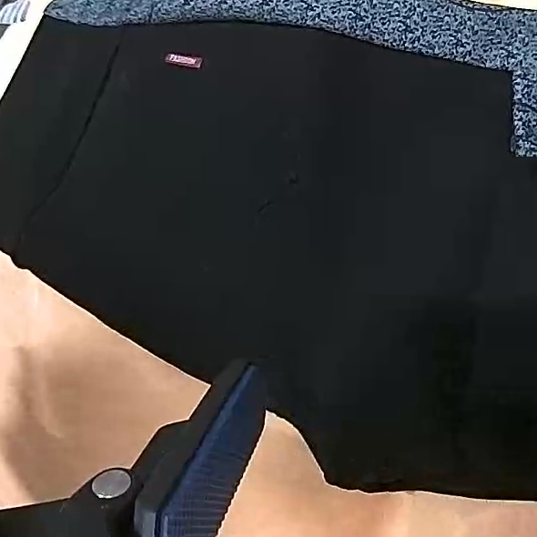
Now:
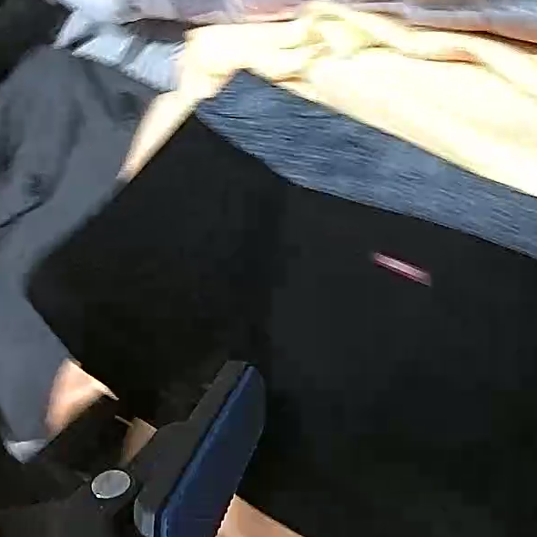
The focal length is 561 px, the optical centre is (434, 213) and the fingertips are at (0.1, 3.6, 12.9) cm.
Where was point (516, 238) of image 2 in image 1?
[275, 12]
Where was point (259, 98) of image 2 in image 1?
out of view
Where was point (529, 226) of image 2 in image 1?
[287, 1]
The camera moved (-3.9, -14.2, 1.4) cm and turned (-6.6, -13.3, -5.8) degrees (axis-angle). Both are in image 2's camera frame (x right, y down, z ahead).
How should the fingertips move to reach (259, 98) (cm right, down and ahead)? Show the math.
Match in image 1: out of view, so can't triangulate
Depth by eye ≈ 29.9 cm
Right of the camera ≈ -9.8 cm
Down from the camera ≈ -6.5 cm
From the fingertips = (right, down, depth) - fingertips = (-9.8, -6.5, 29.9) - (0.1, 3.6, 12.9) = (-9.9, -10.1, 17.0) cm
Would closing now pinch that exact spot? no
